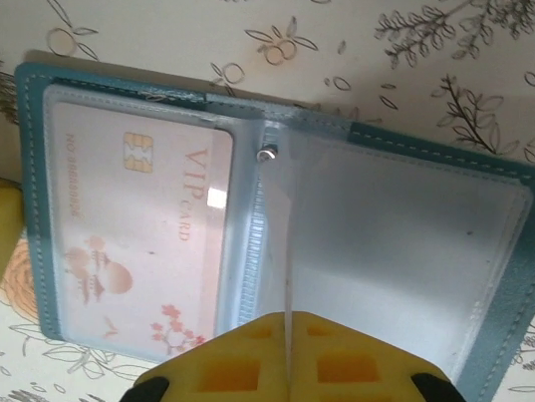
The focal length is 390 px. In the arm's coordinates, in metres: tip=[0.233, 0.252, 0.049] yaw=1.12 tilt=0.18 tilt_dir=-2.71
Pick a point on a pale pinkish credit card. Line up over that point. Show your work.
Pale pinkish credit card: at (139, 183)
Where the gripper would land: (300, 263)
Gap right in the image ≈ -0.048 m
Gap up in the image ≈ 0.027 m
Image right, in the arm's axes = (cos(yaw), sin(yaw)) = (cos(1.12), sin(1.12)) = (0.436, 0.900)
Image up, in the arm's axes = (-sin(yaw), cos(yaw)) = (-0.900, 0.436)
Move = gap right × image right + gap up × image up = -0.048 × (0.436, 0.900) + 0.027 × (-0.900, 0.436) = (-0.045, -0.031) m
Goal = tip + move = (0.233, 0.252) + (-0.045, -0.031) = (0.188, 0.221) m
Length of the move = √((-0.045)² + (-0.031)²) = 0.055 m
Already lined up (within 0.02 m)? 0.055 ≥ 0.02, so no
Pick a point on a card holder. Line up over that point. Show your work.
Card holder: at (423, 244)
Where the gripper would land: (300, 263)
Gap right in the image ≈ 0.036 m
Gap up in the image ≈ 0.008 m
Image right, in the arm's axes = (cos(yaw), sin(yaw)) = (cos(1.12), sin(1.12)) = (0.436, 0.900)
Image up, in the arm's axes = (-sin(yaw), cos(yaw)) = (-0.900, 0.436)
Move = gap right × image right + gap up × image up = 0.036 × (0.436, 0.900) + 0.008 × (-0.900, 0.436) = (0.008, 0.036) m
Goal = tip + move = (0.233, 0.252) + (0.008, 0.036) = (0.241, 0.288) m
Length of the move = √(0.008² + 0.036²) = 0.037 m
Already lined up (within 0.02 m)? 0.037 ≥ 0.02, so no
